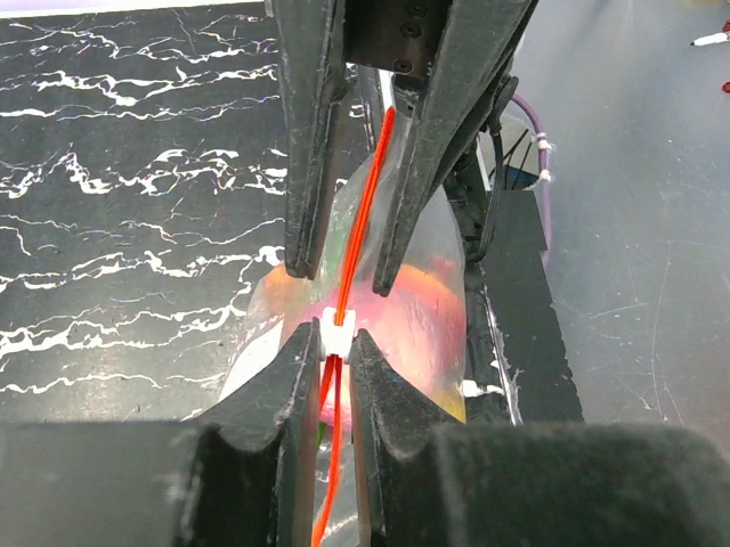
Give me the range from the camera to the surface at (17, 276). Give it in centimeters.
40.6 cm.

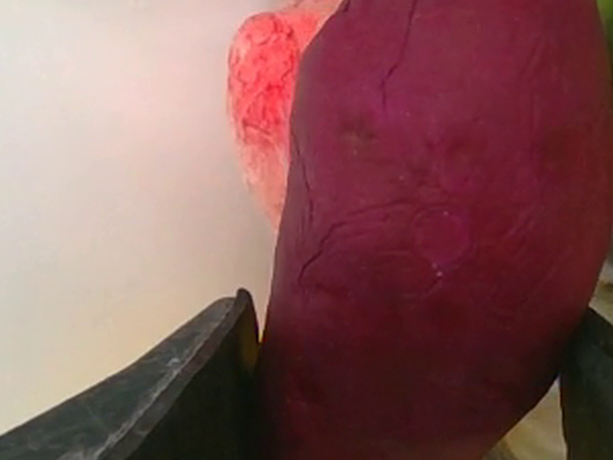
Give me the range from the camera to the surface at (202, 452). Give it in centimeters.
11.5 cm.

